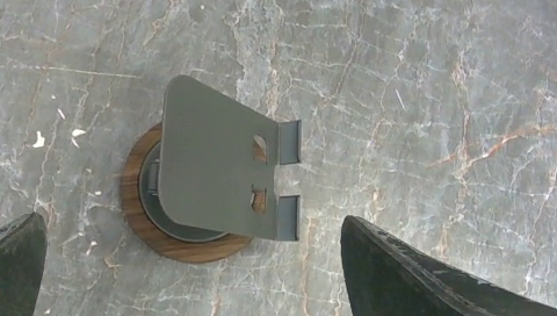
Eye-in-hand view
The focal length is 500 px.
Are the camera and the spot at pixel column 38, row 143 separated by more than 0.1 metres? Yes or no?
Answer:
yes
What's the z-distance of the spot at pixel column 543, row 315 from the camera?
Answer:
Estimated at 8.6 centimetres.
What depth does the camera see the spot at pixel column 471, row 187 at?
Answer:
I'd say 34.2 centimetres.
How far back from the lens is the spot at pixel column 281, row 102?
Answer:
It's about 33.7 centimetres away.
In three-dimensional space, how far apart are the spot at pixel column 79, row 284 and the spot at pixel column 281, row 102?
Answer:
approx 17.2 centimetres
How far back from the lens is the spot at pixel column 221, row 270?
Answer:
It's 30.1 centimetres away.
